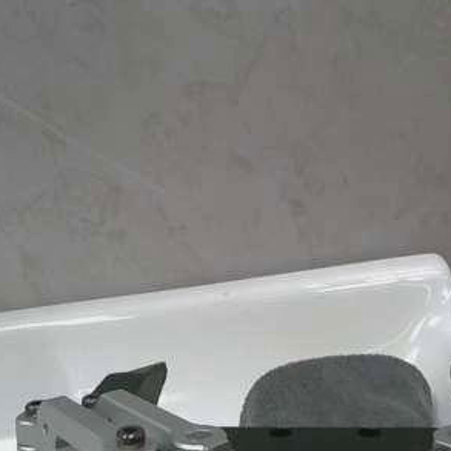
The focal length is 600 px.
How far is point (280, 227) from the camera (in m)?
0.341
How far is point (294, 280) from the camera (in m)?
0.341
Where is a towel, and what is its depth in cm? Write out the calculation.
Location: (337, 394)
Edges: (248, 391), (430, 391)
Size in pixels = 430 - 248 = 182 px
Physical size ~ 8.1 cm
Depth = focal length * physical size / size in pixels = 600 * 8.1 / 182 = 26.7 cm
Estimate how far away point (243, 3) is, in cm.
30.1
